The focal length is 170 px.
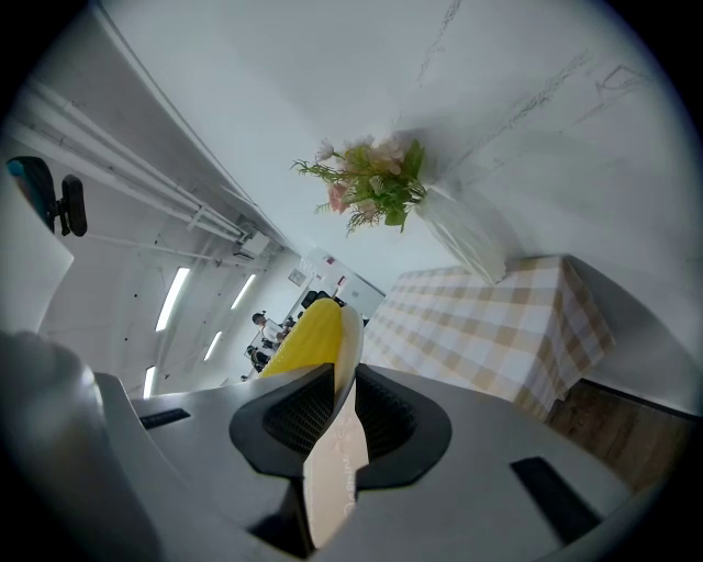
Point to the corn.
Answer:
(301, 338)

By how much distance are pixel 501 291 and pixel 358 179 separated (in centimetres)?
30.5

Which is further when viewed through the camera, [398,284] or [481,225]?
[398,284]

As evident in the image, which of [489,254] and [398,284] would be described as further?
[398,284]

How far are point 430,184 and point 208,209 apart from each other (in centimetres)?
259.9

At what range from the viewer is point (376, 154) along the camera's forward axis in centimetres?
19.0

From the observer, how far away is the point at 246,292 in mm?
4198

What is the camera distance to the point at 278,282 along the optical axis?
4.33m

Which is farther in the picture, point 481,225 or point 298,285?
point 298,285

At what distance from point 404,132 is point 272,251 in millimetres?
4672

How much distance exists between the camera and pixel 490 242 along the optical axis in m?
0.23

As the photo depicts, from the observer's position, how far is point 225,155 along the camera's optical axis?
0.71 meters

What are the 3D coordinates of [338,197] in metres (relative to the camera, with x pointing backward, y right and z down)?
(-0.204, -0.012, -0.112)

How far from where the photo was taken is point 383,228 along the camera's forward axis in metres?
0.51

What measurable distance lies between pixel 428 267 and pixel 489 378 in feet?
1.33

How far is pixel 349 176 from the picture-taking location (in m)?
0.18

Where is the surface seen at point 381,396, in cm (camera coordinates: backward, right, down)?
(-7.7, 1.8, 6.2)

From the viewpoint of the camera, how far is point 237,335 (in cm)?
414.5
